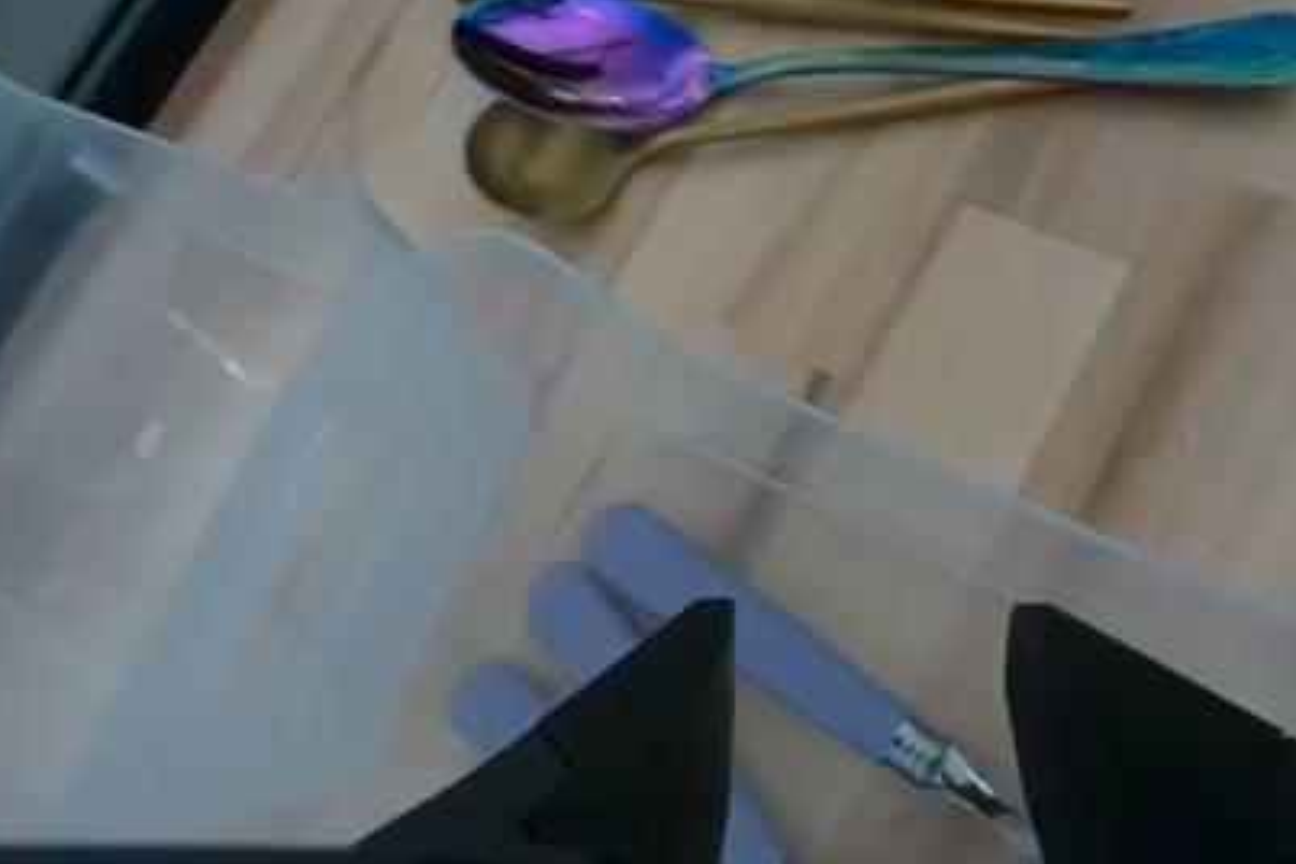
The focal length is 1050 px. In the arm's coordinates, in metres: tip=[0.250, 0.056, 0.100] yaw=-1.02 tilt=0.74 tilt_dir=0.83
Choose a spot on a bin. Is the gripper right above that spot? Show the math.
Bin: pixel (240, 504)
Where the gripper would land: (980, 760)
Gap right in the picture ≈ -0.190 m
Gap up in the picture ≈ 0.071 m
Picture right, in the arm's axes = (cos(yaw), sin(yaw)) = (cos(-1.02), sin(-1.02)) = (0.523, -0.852)
Picture up, in the arm's axes = (-sin(yaw), cos(yaw)) = (0.852, 0.523)
Move = gap right × picture right + gap up × picture up = -0.190 × (0.523, -0.852) + 0.071 × (0.852, 0.523) = (-0.039, 0.199) m
Target = tip + move = (0.250, 0.056) + (-0.039, 0.199) = (0.211, 0.255) m
Distance to move = √((-0.039)² + 0.199²) = 0.203 m
Lined up (within 0.02 m)? 0.203 ≥ 0.02, so no
